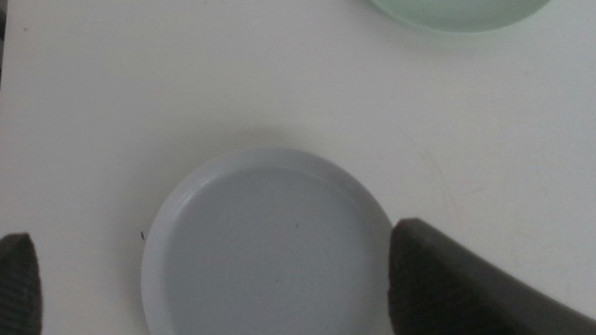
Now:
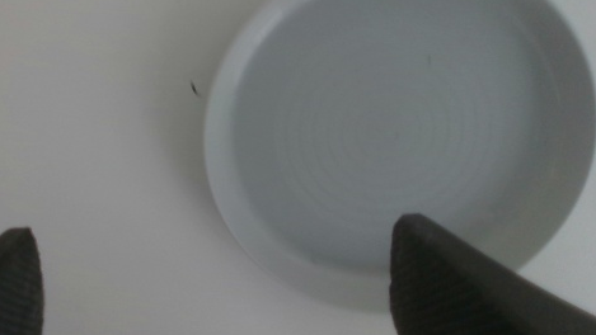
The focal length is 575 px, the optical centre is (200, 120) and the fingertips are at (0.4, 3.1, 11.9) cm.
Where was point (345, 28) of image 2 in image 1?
[239, 198]
